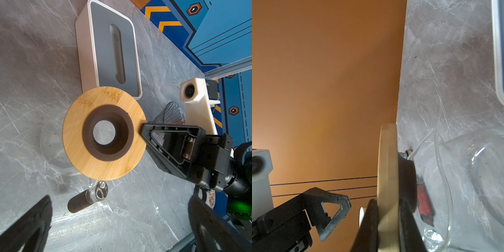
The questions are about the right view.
Prompt: Which has more distance from the camera: the point at (458, 222) or the point at (417, 161)? Format: JSON
Response: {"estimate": "point at (417, 161)"}

Prompt: I'd like the distance from the camera to the point at (266, 129). Report lengths in cm. No need to be exact. Format: JSON
Response: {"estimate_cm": 49}

Prompt: How far away from the viewer does the point at (346, 93) sit (cm)? No need to be exact. Format: JSON
Response: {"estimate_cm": 52}

Prompt: How far apart are the point at (266, 129) and the point at (354, 151) in real space, point to point (cm)? No need to be exact. Format: JSON
Response: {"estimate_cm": 26}

Prompt: The point at (354, 151) or the point at (416, 37), which one's closer? Format: JSON
Response: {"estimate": "point at (416, 37)"}

Prompt: depth from camera for the point at (297, 143)
Report lengths in cm. No need to be exact. Format: JSON
Response: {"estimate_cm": 51}

